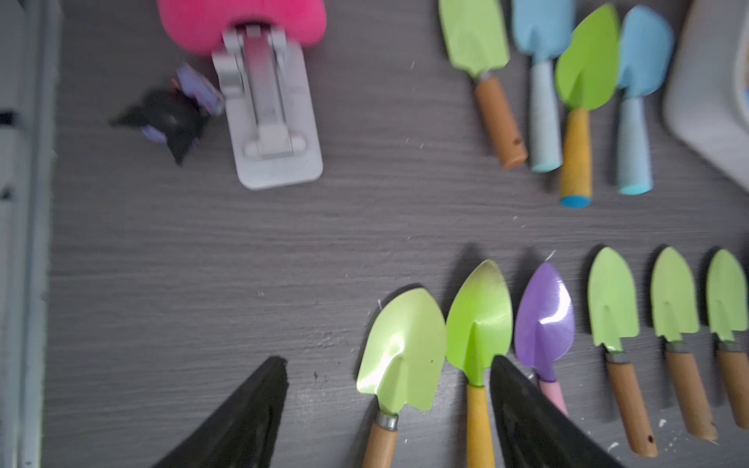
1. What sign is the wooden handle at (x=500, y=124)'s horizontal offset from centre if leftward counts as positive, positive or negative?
negative
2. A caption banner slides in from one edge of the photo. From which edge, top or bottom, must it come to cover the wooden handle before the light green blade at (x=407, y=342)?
top
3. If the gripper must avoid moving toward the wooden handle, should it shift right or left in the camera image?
left
